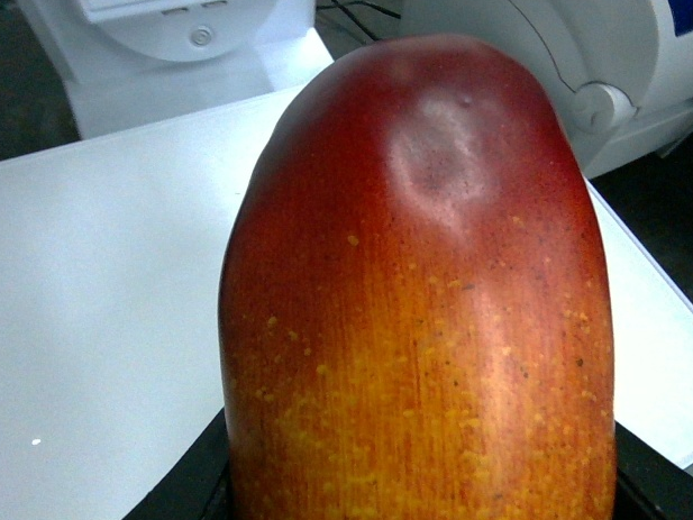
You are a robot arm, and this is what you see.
**How far is the surface at (x=618, y=113) from me, looking through this camera?**
Approximately 25.9 cm

**How far is the smooth oval dark red mango @ (x=421, y=313) from me, looking through this camera?**
Approximately 5.8 cm

**How far is the surface at (x=534, y=276) from me, looking through this camera?**
Approximately 6.0 cm

**How far is the surface at (x=336, y=266) from me, looking through this camera?**
Approximately 6.0 cm

